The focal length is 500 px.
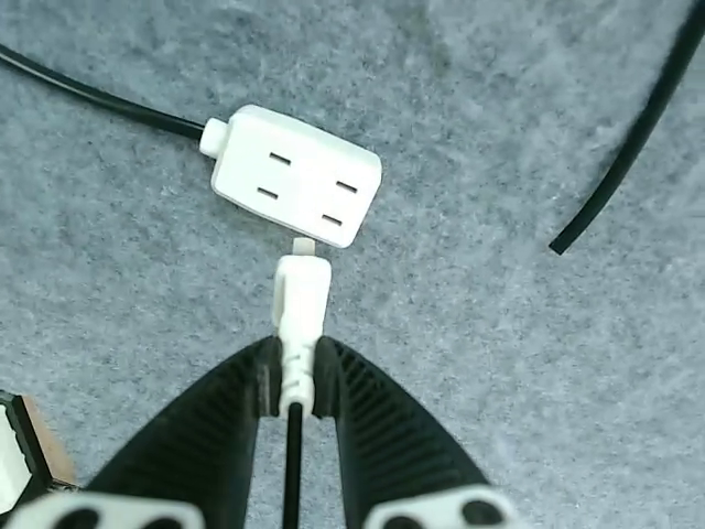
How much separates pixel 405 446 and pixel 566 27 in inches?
5.52

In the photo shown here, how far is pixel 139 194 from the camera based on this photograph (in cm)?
18.8

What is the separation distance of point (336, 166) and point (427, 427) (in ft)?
0.296

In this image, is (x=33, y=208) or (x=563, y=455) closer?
(x=33, y=208)

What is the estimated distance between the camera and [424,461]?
0.087 m

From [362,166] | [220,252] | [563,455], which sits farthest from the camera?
[563,455]

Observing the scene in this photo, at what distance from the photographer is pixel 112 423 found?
24.0 centimetres

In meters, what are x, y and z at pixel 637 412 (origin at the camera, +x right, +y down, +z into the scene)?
(0.135, 0.070, 0.231)

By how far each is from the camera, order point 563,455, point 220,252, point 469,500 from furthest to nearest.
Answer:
1. point 563,455
2. point 220,252
3. point 469,500

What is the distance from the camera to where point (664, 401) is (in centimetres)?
22.8

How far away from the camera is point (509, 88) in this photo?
0.167m

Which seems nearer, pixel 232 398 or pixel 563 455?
pixel 232 398

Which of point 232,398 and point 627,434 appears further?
point 627,434

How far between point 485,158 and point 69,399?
0.689 ft

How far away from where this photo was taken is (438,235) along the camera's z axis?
191 mm

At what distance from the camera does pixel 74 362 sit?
222mm

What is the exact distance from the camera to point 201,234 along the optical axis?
19.4 centimetres

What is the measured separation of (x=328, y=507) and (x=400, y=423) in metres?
0.195

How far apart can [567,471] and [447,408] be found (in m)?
0.075

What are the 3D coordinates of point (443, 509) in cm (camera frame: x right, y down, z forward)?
(1.5, 3.7, 7.5)

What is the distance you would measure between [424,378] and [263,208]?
4.34 inches

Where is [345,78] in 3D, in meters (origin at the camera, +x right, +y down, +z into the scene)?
(0.000, -0.061, 0.170)

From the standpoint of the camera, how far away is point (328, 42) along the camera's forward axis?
164 millimetres
